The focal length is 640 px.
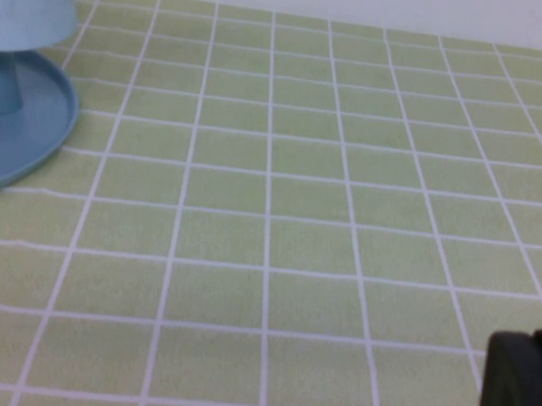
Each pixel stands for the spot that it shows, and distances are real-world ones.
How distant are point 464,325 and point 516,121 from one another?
22.9 cm

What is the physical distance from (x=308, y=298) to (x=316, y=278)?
0.051 feet

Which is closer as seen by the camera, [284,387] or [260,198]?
[284,387]

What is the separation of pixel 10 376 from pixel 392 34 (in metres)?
0.445

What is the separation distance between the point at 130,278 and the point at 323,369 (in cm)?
10.4

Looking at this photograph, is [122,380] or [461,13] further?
[461,13]

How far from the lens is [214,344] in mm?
298

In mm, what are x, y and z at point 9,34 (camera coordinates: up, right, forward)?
(90, -139, 345)

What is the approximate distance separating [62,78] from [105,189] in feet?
0.358

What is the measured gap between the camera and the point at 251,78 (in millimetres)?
493

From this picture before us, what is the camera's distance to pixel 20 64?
0.444m

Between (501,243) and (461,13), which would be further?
(461,13)

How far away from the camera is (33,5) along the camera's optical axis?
343 mm

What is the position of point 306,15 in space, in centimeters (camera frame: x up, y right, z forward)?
(17.1, 3.2, 58.8)

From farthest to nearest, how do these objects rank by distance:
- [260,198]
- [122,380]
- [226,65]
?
[226,65] → [260,198] → [122,380]

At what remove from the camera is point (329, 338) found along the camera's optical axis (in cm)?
31.2

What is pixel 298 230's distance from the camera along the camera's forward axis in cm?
36.8

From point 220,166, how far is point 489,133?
0.211 m

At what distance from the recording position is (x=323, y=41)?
1.830 ft

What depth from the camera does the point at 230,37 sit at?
537 millimetres

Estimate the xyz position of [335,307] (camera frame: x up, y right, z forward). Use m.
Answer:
(-0.053, 0.032, 0.327)

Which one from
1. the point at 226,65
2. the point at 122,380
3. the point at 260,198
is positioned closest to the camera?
the point at 122,380

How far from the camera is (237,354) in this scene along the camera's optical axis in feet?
0.972
